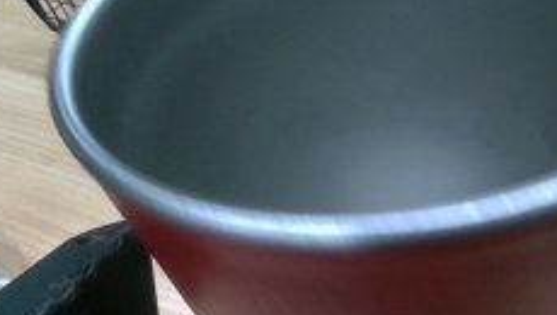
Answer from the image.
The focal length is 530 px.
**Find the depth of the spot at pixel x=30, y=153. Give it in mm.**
Close to 292 millimetres.

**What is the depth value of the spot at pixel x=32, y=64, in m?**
Depth: 0.361 metres.

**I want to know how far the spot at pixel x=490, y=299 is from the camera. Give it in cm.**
Somewhere near 5.9 centimetres.

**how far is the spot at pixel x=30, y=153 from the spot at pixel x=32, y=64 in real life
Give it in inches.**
Estimated: 3.6 inches.

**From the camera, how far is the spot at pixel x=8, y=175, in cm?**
That's 28.2 centimetres.

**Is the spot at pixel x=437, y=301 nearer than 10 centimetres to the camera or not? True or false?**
true

